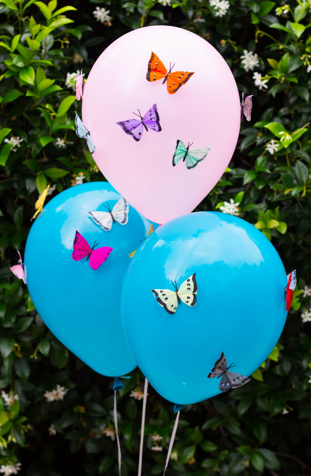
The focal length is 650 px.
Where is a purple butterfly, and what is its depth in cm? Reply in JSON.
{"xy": [142, 123], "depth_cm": 103.6}
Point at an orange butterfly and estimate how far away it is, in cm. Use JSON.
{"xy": [168, 76], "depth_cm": 102.1}
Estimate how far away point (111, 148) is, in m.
1.077
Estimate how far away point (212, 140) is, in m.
1.068
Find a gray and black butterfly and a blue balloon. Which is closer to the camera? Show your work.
Gray and black butterfly: pixel (227, 375), depth ≈ 103.2 cm
Blue balloon: pixel (80, 284), depth ≈ 115.1 cm
Depths: 103.2 < 115.1
Closer: gray and black butterfly
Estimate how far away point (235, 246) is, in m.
1.024
